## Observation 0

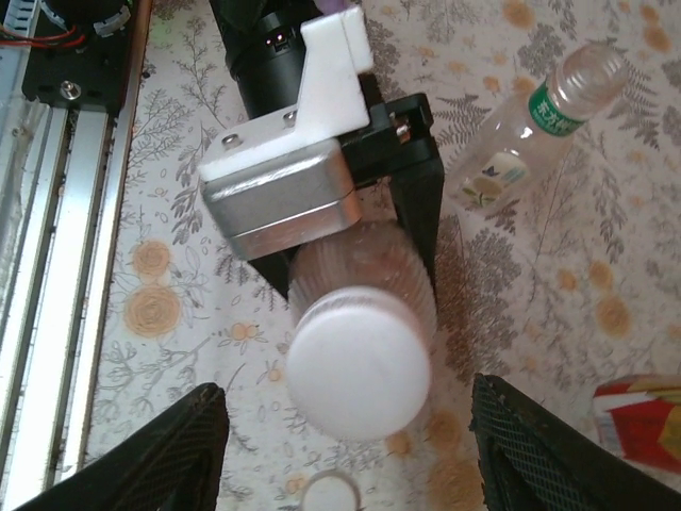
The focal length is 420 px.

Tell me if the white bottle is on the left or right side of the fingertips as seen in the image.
right
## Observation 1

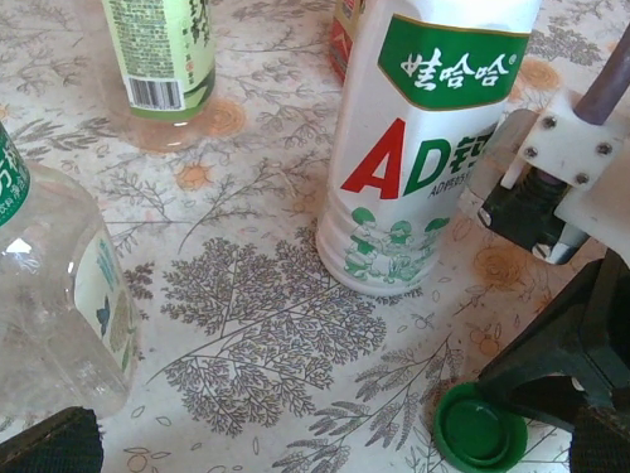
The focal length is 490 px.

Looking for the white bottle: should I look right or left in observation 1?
right
